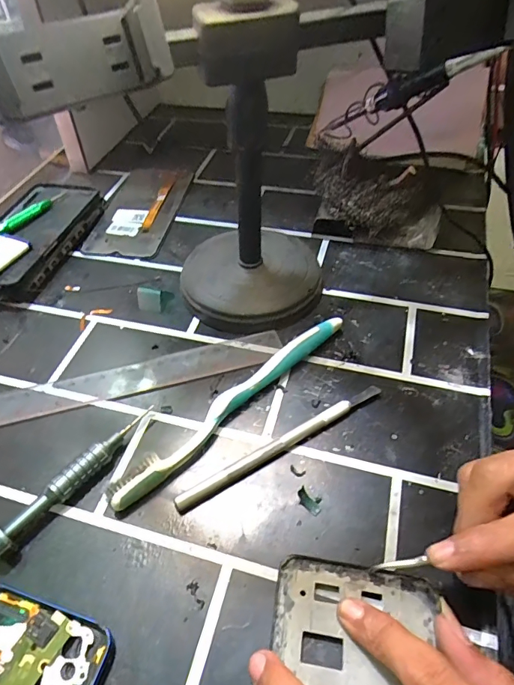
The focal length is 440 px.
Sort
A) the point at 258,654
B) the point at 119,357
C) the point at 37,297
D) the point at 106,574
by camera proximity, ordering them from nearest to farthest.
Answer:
the point at 258,654 < the point at 106,574 < the point at 119,357 < the point at 37,297

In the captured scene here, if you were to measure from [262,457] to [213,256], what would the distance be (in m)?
0.17

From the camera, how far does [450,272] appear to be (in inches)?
14.20

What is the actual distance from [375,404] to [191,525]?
0.13 meters

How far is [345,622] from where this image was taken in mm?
183

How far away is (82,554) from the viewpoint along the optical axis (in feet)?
0.70

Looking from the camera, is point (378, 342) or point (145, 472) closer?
point (145, 472)

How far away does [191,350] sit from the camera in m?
0.30

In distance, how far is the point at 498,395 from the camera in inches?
48.46

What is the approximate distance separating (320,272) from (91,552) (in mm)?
246

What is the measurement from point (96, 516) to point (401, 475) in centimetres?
16.8

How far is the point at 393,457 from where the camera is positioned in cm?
24.8

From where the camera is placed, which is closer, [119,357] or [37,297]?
[119,357]

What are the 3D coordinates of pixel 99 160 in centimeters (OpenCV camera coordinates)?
(-16.8, -19.1, 47.4)

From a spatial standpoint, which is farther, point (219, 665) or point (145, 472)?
point (145, 472)

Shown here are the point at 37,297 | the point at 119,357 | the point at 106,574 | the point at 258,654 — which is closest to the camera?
the point at 258,654

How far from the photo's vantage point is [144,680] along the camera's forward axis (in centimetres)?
17.5

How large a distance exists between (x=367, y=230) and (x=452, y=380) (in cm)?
14.8

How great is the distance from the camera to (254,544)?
0.707 feet

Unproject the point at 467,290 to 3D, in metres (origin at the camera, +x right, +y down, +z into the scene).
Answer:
(0.157, -0.038, 0.346)

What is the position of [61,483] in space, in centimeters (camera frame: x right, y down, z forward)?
(-10.5, 7.5, 22.3)

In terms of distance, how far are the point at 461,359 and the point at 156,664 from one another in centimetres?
24.9

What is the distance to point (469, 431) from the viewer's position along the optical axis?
0.26 m
